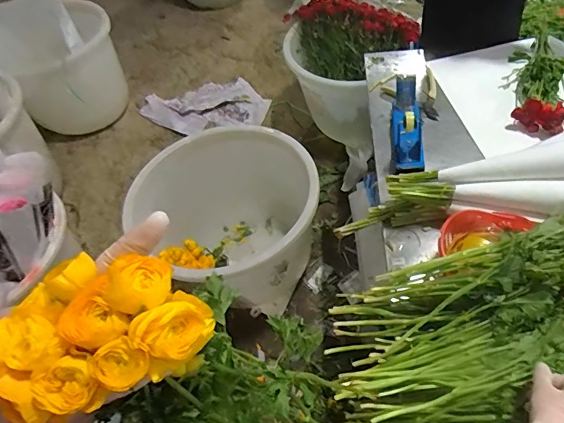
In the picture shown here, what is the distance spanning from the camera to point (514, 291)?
0.58 meters

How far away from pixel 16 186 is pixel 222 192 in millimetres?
614

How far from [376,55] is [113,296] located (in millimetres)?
1077

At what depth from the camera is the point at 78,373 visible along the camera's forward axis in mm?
246

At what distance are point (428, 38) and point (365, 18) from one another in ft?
2.25

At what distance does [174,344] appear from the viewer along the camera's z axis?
0.25m

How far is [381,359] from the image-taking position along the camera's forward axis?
2.124 ft

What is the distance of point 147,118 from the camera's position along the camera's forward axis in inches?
94.97

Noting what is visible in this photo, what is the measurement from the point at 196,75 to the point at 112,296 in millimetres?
2556

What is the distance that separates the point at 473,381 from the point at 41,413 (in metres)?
0.51

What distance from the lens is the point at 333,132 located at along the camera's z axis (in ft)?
6.35

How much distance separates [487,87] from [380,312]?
631 mm

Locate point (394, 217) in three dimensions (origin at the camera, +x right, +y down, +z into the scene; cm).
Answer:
(22.0, 1.3, 82.3)

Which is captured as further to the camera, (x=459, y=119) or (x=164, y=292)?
(x=459, y=119)

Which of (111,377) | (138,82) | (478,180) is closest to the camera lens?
(111,377)

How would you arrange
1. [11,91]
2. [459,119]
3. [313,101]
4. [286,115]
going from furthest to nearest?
[286,115] > [313,101] > [11,91] > [459,119]

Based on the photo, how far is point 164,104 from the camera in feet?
7.82

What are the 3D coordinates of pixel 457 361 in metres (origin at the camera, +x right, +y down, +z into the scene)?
(0.253, 0.217, 0.591)

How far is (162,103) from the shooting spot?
2.38m

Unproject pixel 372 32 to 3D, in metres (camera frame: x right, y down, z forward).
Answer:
(0.381, -0.746, 1.776)

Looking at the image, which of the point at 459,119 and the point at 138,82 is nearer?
the point at 459,119

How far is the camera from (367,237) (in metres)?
1.35
